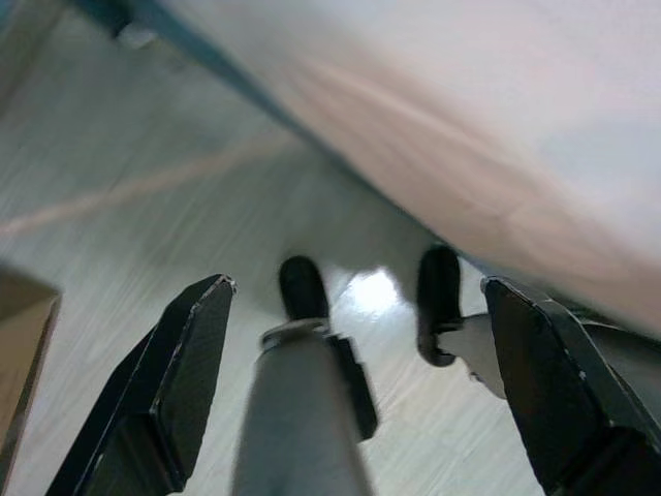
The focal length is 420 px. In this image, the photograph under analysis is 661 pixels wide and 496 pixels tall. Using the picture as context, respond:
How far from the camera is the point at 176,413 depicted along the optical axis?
0.236 feet

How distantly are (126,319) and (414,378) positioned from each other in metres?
0.461

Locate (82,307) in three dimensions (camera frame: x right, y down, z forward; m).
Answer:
(-0.382, 0.094, 0.633)

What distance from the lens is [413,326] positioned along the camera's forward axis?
2.220 ft

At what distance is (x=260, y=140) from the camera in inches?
24.57

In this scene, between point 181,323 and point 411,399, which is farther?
point 411,399

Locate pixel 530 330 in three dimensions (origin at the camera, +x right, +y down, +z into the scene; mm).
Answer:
(41, 18, 88)

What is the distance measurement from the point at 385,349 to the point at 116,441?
0.616 m

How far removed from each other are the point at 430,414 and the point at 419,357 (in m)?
0.100

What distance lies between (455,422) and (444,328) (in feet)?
0.630

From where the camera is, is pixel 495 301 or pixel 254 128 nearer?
pixel 495 301

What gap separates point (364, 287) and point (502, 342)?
0.556m

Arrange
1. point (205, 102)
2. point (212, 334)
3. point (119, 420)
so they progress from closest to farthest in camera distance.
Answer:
point (119, 420), point (212, 334), point (205, 102)

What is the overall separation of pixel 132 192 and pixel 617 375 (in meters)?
0.653

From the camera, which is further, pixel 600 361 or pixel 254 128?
pixel 254 128

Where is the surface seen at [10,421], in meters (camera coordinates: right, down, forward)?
(-0.414, 0.225, 0.534)

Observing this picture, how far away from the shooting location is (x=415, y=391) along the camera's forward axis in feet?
2.221

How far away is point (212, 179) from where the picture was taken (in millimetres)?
616

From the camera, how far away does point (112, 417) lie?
0.213 ft

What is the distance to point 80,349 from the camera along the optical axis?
2.104 feet

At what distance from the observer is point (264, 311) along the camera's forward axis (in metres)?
0.640

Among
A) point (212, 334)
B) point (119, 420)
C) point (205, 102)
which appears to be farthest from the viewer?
point (205, 102)

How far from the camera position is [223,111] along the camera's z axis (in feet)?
2.034
